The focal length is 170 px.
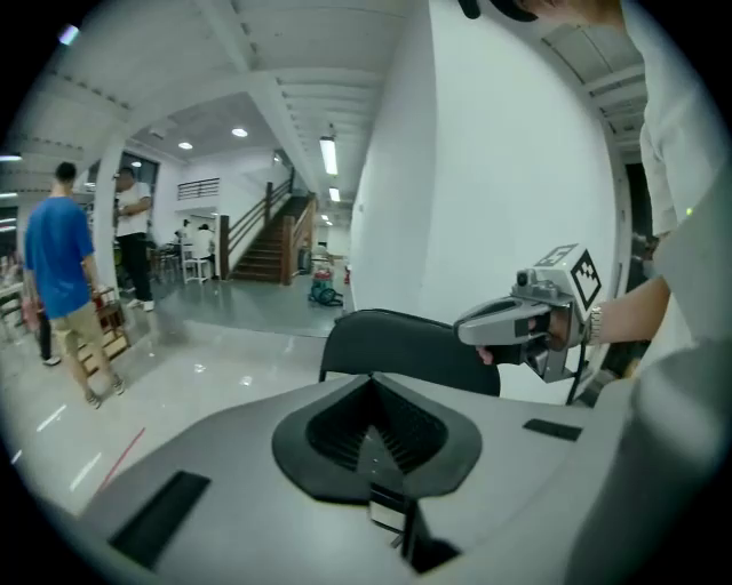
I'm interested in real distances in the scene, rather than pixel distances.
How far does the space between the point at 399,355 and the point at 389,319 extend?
8.9 cm

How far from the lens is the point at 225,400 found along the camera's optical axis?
91.3cm

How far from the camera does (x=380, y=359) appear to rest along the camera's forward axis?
394 millimetres

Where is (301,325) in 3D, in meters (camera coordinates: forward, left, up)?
(1.758, 0.723, -0.375)

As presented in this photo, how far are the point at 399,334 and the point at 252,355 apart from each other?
172.2cm

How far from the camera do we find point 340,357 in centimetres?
43.1

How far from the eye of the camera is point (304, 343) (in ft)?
5.201

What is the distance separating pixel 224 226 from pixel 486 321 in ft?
13.814

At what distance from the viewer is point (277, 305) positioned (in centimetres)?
216.8

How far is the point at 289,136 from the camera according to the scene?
77.60 inches

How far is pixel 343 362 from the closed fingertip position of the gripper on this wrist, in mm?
351

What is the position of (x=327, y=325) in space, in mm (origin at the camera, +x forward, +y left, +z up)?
(1861, 458, -388)

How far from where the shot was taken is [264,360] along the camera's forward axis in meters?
1.448

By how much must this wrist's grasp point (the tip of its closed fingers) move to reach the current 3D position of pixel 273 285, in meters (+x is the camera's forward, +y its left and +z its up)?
(2.959, 1.830, 0.150)

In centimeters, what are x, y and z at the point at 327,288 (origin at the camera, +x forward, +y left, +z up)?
(244.9, 59.7, 2.3)

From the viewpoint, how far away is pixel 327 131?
2120 mm

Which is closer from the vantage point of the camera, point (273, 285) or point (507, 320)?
point (507, 320)

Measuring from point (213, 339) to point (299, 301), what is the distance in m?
1.248

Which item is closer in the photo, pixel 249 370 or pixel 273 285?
pixel 249 370

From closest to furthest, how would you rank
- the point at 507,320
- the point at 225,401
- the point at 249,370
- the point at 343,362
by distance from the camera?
the point at 507,320 → the point at 343,362 → the point at 225,401 → the point at 249,370

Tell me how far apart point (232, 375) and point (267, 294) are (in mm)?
1574

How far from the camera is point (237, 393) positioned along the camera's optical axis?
1009 millimetres

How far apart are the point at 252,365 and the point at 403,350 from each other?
1.599m

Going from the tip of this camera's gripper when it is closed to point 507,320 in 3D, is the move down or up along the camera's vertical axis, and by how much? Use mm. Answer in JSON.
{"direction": "up", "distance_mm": 26}

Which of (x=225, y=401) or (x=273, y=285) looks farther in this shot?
(x=273, y=285)

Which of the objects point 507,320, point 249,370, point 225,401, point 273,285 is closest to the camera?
point 507,320
